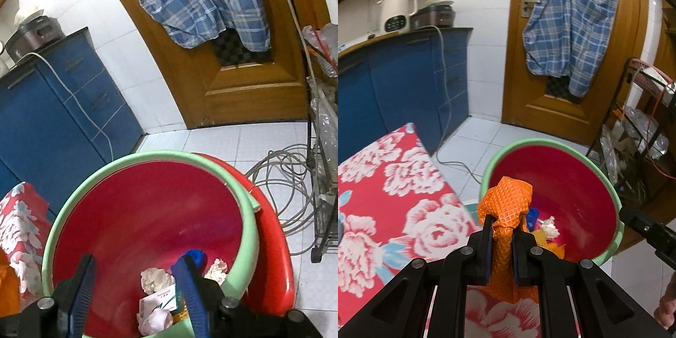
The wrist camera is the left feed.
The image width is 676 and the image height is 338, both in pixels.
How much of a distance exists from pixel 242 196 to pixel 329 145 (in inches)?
15.64

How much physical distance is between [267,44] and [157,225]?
857 millimetres

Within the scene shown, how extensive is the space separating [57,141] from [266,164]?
0.897m

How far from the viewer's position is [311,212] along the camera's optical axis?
67.7 centimetres

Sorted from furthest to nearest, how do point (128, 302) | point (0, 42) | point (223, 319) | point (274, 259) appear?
point (0, 42)
point (128, 302)
point (274, 259)
point (223, 319)

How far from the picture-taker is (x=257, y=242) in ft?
0.554

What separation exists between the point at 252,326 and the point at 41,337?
6.9 centimetres

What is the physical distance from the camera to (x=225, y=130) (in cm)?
120.0

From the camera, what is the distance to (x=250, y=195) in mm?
226

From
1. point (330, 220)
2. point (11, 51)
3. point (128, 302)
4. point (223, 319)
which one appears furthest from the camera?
point (11, 51)

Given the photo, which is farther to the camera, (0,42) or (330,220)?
(0,42)

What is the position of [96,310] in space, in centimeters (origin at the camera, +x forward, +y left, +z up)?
(26.3, 9.9, -19.8)

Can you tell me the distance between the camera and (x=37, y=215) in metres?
0.378

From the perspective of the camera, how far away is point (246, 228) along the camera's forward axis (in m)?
0.177

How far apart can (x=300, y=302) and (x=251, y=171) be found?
565 millimetres

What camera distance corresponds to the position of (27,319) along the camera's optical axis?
52 mm

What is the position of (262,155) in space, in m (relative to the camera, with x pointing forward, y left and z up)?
(0.970, -0.422, 0.070)

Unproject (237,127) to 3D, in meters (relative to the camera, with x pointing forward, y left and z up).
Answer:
(1.178, -0.375, 0.229)

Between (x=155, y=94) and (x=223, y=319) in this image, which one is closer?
(x=223, y=319)

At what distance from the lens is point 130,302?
0.350 m

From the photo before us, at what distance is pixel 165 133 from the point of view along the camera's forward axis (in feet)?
4.596

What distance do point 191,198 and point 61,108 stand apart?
835mm
